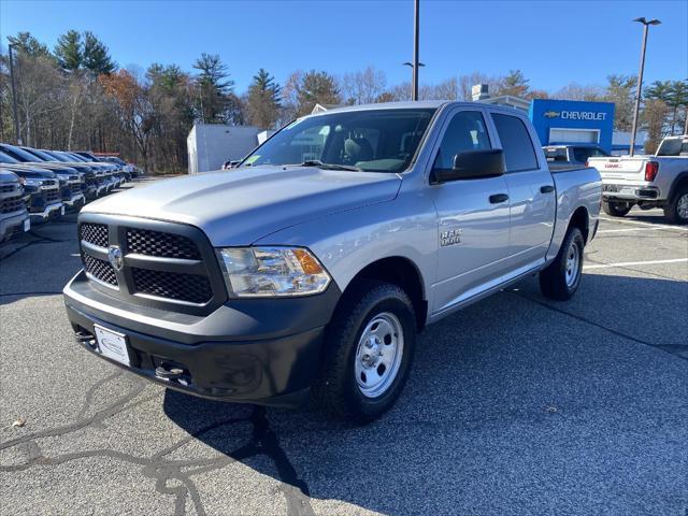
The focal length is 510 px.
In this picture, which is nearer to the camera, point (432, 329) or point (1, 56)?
point (432, 329)

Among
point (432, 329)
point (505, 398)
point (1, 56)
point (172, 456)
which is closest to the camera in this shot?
point (172, 456)

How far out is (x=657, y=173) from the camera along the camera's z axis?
1109 centimetres

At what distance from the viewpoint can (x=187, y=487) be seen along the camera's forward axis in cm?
251

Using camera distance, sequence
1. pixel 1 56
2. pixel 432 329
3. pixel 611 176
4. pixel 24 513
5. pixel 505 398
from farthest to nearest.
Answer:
pixel 1 56, pixel 611 176, pixel 432 329, pixel 505 398, pixel 24 513

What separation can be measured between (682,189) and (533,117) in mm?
16634

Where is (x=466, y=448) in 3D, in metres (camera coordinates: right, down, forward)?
(0.68, 1.06, 2.82)

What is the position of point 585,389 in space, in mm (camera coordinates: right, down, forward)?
(1684, 919, 3541)

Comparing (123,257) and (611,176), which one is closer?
(123,257)

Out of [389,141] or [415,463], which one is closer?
[415,463]

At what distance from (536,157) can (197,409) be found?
3.73 meters

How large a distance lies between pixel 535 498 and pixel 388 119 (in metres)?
2.63

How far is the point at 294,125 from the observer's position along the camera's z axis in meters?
4.51

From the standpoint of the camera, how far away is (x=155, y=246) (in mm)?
2559

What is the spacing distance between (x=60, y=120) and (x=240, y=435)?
62.0 metres

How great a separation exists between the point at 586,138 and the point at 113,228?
105 feet

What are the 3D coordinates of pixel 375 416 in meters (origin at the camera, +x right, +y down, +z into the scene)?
(0.19, 0.94, 3.00)

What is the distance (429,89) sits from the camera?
56.3m

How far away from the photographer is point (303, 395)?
255cm

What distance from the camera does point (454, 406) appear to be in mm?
3281

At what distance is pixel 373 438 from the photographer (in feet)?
9.55

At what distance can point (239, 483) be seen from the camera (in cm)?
254

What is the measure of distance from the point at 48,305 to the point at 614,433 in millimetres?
5455
